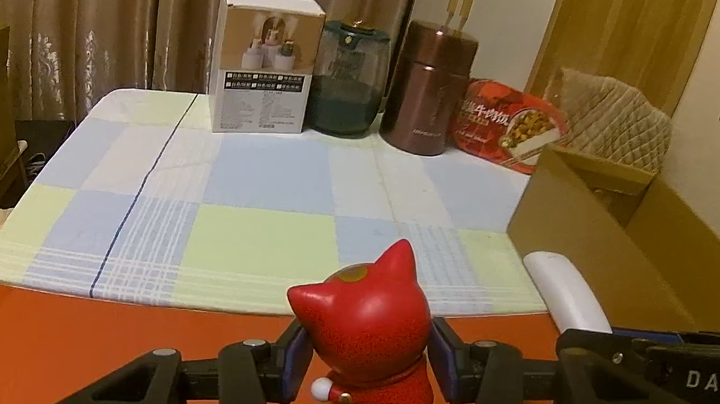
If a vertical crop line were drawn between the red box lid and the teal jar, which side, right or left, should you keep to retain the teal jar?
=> right
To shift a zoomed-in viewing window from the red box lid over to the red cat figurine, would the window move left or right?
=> right
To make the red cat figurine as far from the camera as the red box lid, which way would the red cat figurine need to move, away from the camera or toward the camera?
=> away from the camera
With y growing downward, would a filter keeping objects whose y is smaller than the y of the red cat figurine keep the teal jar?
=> yes
